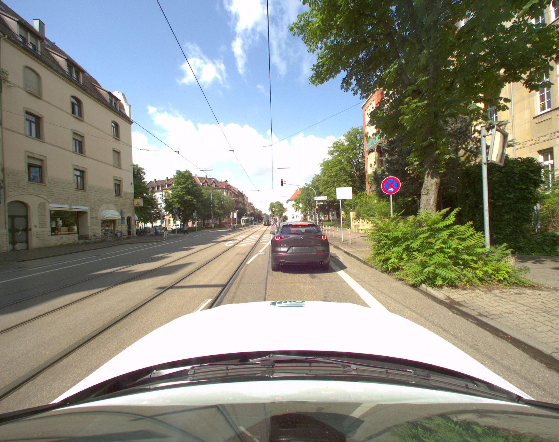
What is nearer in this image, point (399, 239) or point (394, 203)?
point (399, 239)

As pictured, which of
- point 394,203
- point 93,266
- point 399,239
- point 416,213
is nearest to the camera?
point 416,213

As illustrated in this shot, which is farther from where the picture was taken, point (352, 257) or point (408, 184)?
point (408, 184)

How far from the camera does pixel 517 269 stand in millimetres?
5128

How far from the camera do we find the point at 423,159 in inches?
235

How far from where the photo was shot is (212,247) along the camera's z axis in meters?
14.0

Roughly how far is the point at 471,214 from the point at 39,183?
28.3 m

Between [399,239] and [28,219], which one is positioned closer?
[399,239]

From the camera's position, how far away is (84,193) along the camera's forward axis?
2156 centimetres

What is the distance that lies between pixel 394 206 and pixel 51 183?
27.3 metres

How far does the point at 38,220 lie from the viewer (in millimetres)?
17283

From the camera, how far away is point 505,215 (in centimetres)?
667

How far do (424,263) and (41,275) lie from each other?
12396mm

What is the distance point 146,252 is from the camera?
44.9 ft

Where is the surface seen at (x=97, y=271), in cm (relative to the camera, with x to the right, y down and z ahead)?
(-668, 183, 812)

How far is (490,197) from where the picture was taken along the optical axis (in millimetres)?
6881

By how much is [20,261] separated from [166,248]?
22.7 ft

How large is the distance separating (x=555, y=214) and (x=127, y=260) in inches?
744

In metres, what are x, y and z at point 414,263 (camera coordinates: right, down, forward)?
(3.41, 1.05, 5.31)

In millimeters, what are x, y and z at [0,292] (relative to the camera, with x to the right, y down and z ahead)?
(-7447, 1878, 5955)

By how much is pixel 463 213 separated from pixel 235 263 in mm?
8814

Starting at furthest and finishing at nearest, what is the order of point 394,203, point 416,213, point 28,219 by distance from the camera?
point 28,219, point 394,203, point 416,213

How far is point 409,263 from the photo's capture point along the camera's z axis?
211 inches
